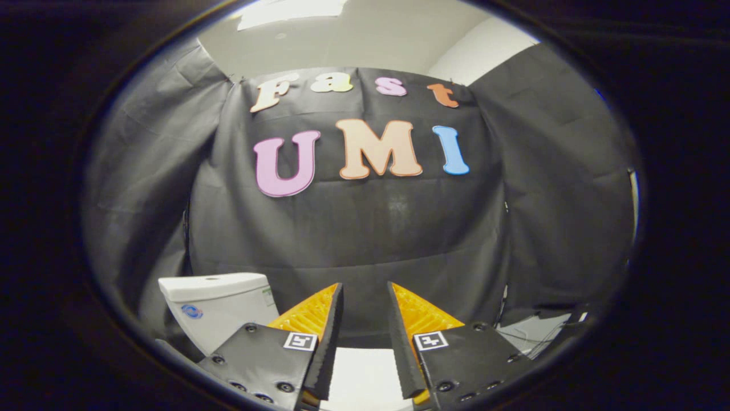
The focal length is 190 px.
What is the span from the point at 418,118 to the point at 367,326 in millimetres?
1100

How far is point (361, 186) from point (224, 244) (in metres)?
0.62

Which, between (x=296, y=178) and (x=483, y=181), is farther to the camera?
(x=483, y=181)

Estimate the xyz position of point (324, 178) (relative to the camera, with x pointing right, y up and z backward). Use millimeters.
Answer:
(-169, 149, -678)

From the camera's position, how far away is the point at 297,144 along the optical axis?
0.68 metres

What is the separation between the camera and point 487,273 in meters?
0.73

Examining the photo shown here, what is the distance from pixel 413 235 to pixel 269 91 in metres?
1.11

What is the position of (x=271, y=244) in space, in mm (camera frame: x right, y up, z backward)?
(-363, -135, -622)

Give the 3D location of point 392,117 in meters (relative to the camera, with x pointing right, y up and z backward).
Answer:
(0.105, 0.501, -0.751)

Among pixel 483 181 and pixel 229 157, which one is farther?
pixel 483 181

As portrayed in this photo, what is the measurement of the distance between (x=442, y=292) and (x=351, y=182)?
657 millimetres

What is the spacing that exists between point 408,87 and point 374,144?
1.853ft

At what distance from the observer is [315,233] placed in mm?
657

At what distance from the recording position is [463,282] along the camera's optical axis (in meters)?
0.73

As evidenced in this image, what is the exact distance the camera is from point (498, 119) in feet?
2.79

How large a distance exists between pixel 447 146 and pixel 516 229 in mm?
633

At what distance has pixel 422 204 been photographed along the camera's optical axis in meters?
0.73

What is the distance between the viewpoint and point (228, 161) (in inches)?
25.18

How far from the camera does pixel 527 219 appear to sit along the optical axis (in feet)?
2.40

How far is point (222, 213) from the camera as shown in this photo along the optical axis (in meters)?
0.59

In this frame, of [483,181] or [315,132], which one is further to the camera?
[483,181]
